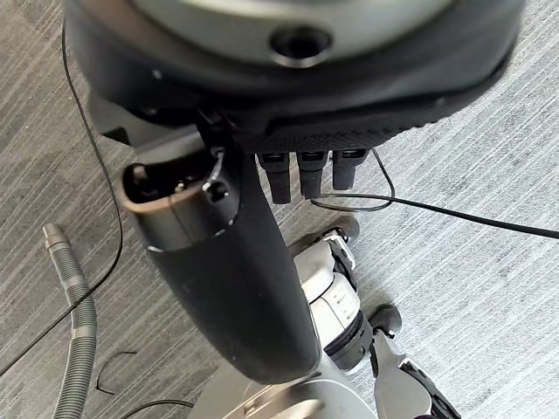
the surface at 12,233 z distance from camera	71.9 centimetres
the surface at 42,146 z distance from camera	67.3 centimetres
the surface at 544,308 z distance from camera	59.2 centimetres
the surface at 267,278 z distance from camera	8.0 centimetres
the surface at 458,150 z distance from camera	57.5 centimetres
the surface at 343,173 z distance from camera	13.4 centimetres
